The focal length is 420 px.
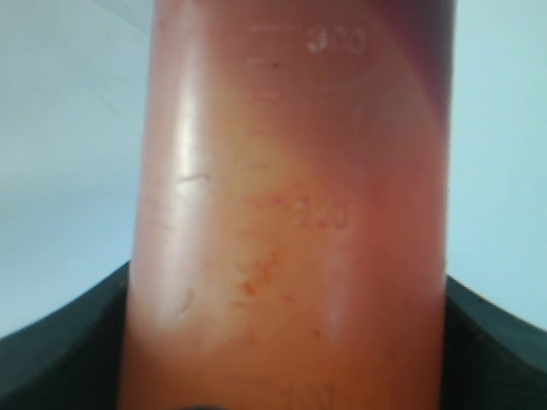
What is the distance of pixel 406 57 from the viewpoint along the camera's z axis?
72 mm

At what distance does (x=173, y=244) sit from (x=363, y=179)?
0.034 m

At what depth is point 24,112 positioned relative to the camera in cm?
39.0

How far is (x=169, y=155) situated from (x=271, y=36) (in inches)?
1.06

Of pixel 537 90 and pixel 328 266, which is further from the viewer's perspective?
pixel 537 90

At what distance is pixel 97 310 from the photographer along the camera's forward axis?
0.077 metres

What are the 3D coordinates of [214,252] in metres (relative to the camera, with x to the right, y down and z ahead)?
(-0.009, 0.011, 0.069)

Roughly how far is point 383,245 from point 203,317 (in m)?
0.032

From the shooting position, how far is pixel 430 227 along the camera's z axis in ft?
0.251

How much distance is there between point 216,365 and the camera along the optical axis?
68 mm

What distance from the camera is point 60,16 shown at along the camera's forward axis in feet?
1.355

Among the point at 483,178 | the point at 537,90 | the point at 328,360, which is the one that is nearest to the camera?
the point at 328,360

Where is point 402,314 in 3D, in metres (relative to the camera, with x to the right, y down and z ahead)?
(0.022, 0.022, 0.072)

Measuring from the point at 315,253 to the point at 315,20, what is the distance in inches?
1.48

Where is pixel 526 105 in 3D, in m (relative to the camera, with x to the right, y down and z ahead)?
(0.165, -0.052, 0.275)

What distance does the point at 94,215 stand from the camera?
1.326 ft

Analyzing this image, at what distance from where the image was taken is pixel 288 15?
2.71 inches

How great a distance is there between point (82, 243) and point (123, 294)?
0.346 meters

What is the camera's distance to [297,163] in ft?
0.222

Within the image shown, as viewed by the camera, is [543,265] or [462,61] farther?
[543,265]

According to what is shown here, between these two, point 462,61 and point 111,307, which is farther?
point 462,61

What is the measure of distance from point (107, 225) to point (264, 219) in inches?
14.81

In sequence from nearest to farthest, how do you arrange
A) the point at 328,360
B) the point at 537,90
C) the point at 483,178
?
the point at 328,360 → the point at 537,90 → the point at 483,178
